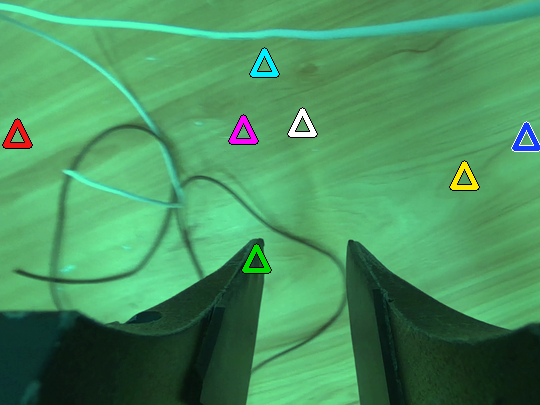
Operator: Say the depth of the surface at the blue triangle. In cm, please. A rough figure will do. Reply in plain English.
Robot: I'd estimate 18 cm.
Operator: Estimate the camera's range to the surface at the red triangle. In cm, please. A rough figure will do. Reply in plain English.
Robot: Somewhere near 21 cm.
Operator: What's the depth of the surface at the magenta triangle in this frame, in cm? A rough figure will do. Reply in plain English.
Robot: It's about 20 cm away.
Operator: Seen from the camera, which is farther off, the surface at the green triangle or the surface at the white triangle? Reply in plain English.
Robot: The surface at the white triangle is farther.
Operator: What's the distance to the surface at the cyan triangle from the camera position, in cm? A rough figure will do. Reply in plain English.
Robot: That's 19 cm.
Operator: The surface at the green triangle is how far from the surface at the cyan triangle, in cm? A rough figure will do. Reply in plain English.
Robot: Around 11 cm, point to point.
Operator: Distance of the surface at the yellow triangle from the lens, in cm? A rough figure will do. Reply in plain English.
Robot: Roughly 19 cm.
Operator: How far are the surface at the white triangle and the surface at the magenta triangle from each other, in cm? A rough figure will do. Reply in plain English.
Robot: About 3 cm apart.
